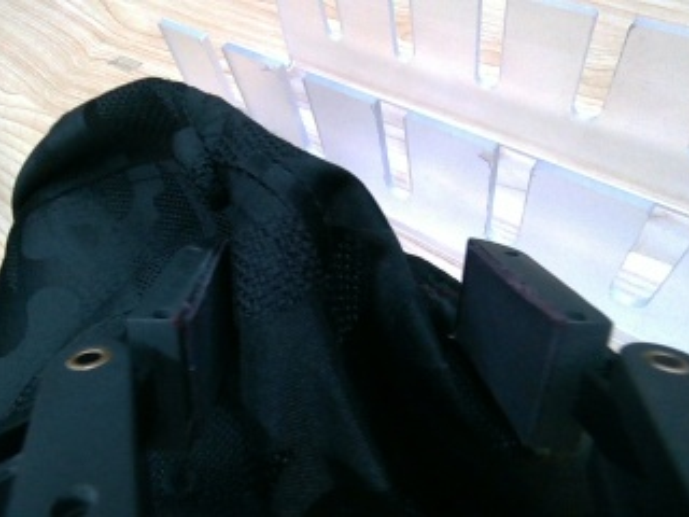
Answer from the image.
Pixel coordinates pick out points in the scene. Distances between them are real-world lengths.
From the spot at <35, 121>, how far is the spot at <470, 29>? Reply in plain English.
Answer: A straight line from the spot at <35, 121> to the spot at <470, 29> would be 24.6 cm long.
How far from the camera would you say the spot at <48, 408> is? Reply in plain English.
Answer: From the lens, the spot at <48, 408> is about 5.4 cm away.
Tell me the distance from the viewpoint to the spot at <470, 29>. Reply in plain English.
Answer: The camera sees the spot at <470, 29> at a depth of 18.2 cm.
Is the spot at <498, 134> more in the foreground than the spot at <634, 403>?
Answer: nope
